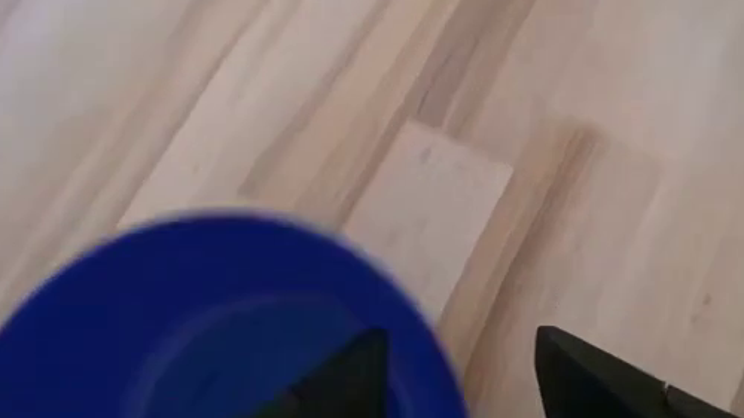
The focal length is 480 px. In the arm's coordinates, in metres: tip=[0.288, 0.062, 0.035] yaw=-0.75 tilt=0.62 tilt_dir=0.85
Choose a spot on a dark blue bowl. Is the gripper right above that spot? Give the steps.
Dark blue bowl: at (195, 366)
Spot straight below the gripper: (457, 367)
Error right in the image ~ -0.082 m
Error up in the image ~ 0.000 m
Image right, in the arm's axes = (cos(yaw), sin(yaw)) = (cos(-0.75), sin(-0.75)) = (0.732, -0.682)
Image up, in the arm's axes = (-sin(yaw), cos(yaw)) = (0.682, 0.732)
Move = error right * image right + error up * image up = -0.082 * (0.732, -0.682) + 0.000 * (0.682, 0.732) = (-0.060, 0.056) m
Target = tip + move = (0.288, 0.062) + (-0.060, 0.056) = (0.228, 0.118) m
Length of the move = sqrt((-0.060)**2 + 0.056**2) = 0.082 m
Lined up (within 0.02 m)? 0.082 >= 0.02, so no
